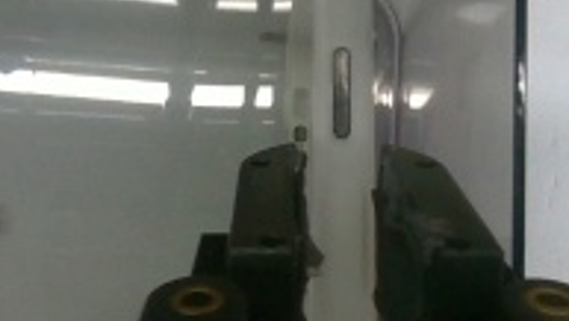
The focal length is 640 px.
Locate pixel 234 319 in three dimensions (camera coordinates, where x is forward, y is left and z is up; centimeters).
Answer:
(6.4, 0.5, -1.6)

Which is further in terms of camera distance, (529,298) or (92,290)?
(92,290)

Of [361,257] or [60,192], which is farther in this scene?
[60,192]

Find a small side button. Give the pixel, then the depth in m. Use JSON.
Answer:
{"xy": [343, 95], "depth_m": 0.090}

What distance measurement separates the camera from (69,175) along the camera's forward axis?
0.607 feet

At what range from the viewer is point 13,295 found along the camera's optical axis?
178 mm

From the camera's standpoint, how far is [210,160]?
186mm

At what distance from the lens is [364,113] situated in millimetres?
90

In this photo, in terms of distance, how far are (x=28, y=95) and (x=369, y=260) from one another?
0.458 feet

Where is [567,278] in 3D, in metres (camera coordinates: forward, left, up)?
(0.179, -0.079, -0.033)

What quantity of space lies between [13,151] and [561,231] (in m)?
0.16

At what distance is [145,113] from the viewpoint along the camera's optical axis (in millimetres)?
189

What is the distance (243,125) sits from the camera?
188 mm

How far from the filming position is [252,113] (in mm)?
188

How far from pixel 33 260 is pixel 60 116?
1.68 inches

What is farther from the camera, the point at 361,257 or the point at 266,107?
the point at 266,107

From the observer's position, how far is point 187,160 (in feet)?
0.61
